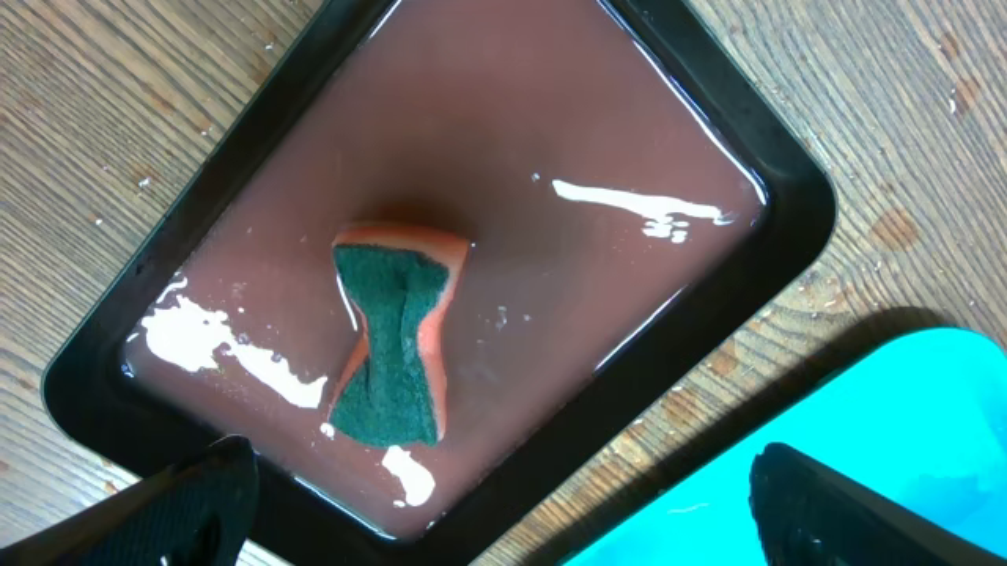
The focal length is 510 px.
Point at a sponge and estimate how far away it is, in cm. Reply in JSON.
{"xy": [400, 261], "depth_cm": 19.3}
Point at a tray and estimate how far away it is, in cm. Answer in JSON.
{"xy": [128, 425], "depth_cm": 21.6}
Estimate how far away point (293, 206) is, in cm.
21.0
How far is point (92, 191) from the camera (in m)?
0.208
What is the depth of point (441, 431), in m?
0.229
